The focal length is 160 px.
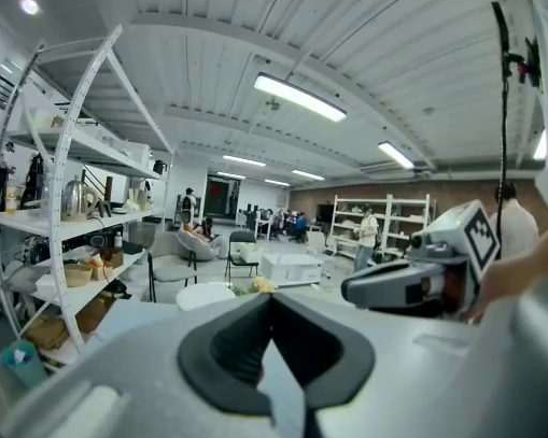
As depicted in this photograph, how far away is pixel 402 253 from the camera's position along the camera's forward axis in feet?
10.732

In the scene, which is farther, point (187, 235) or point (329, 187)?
point (329, 187)

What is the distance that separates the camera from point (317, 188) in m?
6.086

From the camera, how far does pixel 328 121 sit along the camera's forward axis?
8.295 ft

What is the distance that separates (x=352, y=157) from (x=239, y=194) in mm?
3476

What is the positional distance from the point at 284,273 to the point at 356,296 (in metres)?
2.403

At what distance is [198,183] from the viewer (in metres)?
4.748

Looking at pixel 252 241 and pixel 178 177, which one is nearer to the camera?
pixel 252 241

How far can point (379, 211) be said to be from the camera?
13.788 ft

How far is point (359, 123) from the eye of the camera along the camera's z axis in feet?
7.802

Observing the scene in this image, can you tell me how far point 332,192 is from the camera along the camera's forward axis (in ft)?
18.805

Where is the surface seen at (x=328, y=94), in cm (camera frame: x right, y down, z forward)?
(77.1, -170.6, 184.2)

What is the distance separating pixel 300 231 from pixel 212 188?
312.8 centimetres

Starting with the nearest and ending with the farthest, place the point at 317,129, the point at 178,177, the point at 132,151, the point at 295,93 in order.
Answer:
the point at 132,151 < the point at 295,93 < the point at 317,129 < the point at 178,177

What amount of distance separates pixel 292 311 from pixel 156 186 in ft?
20.464

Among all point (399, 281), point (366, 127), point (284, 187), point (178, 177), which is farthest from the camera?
point (284, 187)

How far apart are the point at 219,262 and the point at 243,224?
2.148 metres

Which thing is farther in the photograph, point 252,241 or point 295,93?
point 252,241

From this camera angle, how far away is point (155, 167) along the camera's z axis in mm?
1778

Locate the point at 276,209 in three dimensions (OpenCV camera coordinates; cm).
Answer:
(7.8, -33.2, 553.1)

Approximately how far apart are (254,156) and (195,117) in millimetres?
2428

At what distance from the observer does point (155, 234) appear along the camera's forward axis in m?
1.661

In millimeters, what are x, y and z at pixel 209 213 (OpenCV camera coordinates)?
(-2051, -166, 4932)
